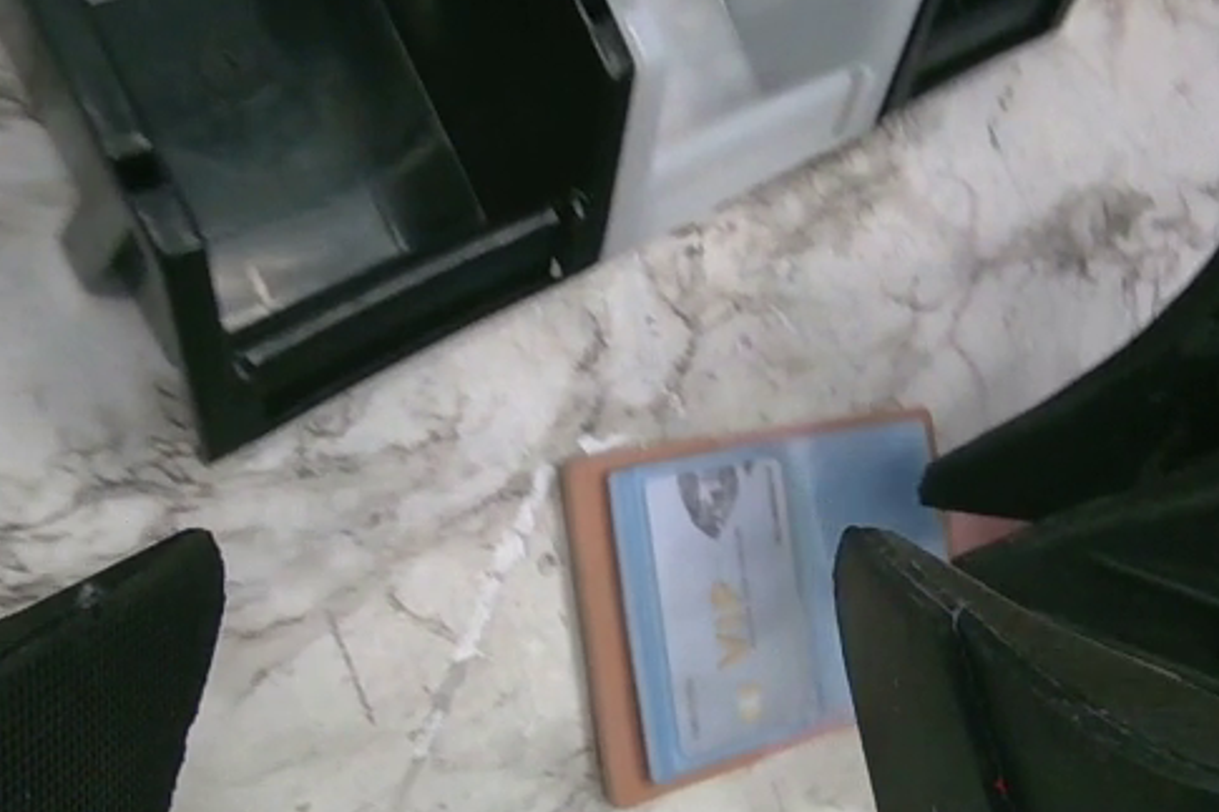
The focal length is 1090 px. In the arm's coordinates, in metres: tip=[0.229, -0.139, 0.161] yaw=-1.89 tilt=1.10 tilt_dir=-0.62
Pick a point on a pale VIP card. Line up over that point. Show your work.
Pale VIP card: pixel (737, 627)
Spot straight below the gripper: (247, 559)
Offset right in the image ≈ 0.151 m
Offset up in the image ≈ -0.021 m
Image right, in the arm's axes = (cos(yaw), sin(yaw)) = (cos(-1.89), sin(-1.89)) = (-0.314, -0.949)
Image up, in the arm's axes = (-sin(yaw), cos(yaw)) = (0.949, -0.314)
Move = offset right × image right + offset up × image up = 0.151 × (-0.314, -0.949) + (-0.021) × (0.949, -0.314) = (-0.067, -0.137) m
New position = tip + move = (0.229, -0.139) + (-0.067, -0.137) = (0.162, -0.276) m
Distance to move = √((-0.067)² + (-0.137)²) = 0.153 m
Lined up to begin with (within 0.02 m)? 0.153 ≥ 0.02, so no
